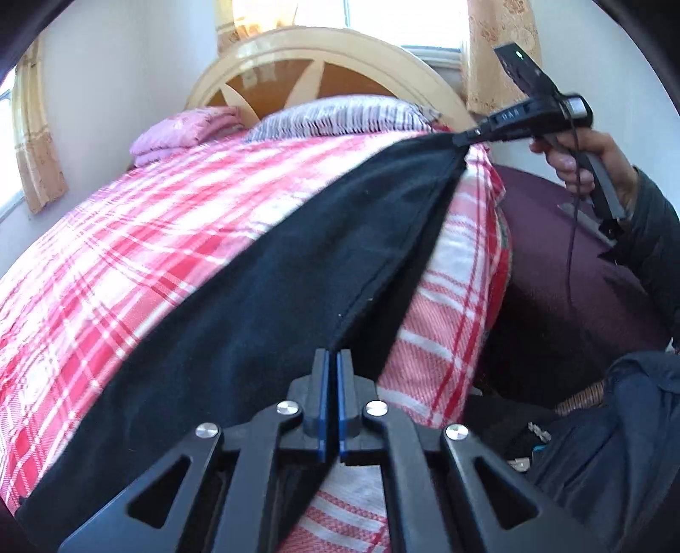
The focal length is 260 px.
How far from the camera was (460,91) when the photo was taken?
0.662m

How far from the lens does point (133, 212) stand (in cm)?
41.6

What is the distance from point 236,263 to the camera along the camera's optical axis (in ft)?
0.648

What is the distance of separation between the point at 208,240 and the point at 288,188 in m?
0.124

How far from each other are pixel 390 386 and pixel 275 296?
0.305ft

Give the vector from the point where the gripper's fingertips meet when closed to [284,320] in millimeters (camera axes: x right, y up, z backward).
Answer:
(-29, 16, -27)

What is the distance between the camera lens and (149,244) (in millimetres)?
291

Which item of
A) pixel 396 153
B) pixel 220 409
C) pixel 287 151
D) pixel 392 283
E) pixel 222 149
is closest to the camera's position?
pixel 220 409

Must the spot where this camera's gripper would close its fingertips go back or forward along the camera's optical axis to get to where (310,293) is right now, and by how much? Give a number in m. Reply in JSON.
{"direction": "forward", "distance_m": 0.039}

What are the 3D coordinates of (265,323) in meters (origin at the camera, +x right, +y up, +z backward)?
(-0.041, -0.021, -0.157)

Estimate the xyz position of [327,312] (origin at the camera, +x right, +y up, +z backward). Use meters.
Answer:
(-0.003, -0.013, -0.158)

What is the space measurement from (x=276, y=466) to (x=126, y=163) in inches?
96.10

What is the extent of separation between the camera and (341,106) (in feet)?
2.135

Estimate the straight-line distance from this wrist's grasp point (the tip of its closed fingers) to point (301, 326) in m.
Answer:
0.032

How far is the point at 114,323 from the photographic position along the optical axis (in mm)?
183

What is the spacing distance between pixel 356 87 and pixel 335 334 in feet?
3.532

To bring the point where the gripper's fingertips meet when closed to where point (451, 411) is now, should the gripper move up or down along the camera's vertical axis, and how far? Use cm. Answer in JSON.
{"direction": "down", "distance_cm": 3.8}

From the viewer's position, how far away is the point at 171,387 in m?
0.130

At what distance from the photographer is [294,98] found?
951 millimetres

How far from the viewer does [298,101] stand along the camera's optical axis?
0.951 meters

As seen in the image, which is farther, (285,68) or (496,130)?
(285,68)

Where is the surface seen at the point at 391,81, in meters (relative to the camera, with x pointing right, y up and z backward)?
(0.226, 0.799, -0.740)

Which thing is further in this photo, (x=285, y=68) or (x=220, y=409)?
(x=285, y=68)

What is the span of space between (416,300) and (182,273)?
21.2 centimetres

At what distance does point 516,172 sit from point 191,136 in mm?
1192

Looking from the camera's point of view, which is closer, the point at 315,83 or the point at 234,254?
the point at 234,254

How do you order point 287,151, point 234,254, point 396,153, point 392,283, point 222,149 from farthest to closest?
point 222,149
point 287,151
point 396,153
point 234,254
point 392,283
